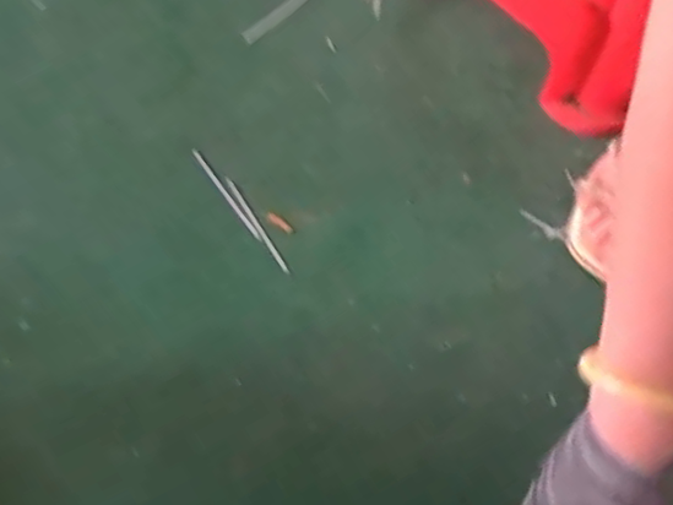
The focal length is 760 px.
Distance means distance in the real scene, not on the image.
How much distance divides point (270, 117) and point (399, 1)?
21.6 cm

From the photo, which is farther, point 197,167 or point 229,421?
point 197,167

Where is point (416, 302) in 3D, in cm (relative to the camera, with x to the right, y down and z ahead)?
(7.8, 4.9, 74.2)

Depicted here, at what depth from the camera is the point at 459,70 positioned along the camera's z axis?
84.0 cm

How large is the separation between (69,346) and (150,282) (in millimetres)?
95

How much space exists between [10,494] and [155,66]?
0.44 m

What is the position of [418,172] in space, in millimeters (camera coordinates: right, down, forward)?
(86, -84, 793)

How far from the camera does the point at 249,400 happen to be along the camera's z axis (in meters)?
0.71

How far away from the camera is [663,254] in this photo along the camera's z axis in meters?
0.31

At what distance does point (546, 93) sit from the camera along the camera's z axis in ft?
2.66

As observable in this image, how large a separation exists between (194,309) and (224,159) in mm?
161

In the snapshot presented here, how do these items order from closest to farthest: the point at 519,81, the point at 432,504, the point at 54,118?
the point at 432,504 → the point at 54,118 → the point at 519,81

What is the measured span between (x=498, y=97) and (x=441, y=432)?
36.4 centimetres

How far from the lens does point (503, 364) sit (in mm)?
711

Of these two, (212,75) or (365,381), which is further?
(212,75)

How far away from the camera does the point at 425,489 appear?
67.9 cm

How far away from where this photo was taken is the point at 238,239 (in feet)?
2.47

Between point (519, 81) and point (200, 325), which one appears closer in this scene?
point (200, 325)

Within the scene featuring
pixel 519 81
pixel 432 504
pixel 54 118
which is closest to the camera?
pixel 432 504

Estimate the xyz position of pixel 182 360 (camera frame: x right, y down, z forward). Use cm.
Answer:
(-14.6, 10.3, 71.5)

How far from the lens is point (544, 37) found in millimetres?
785

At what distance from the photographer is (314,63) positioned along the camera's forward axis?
33.83 inches

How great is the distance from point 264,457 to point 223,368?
0.297 feet
